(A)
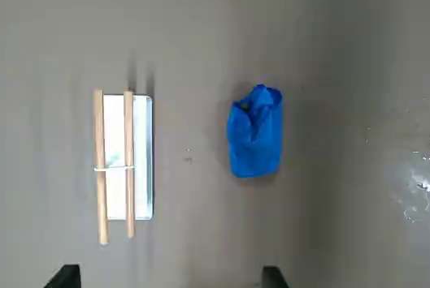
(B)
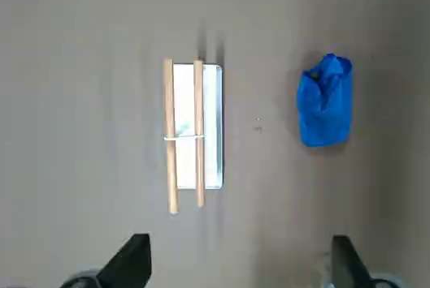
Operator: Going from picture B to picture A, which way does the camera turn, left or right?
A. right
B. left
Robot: A.
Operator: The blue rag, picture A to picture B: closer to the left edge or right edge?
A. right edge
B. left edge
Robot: A.
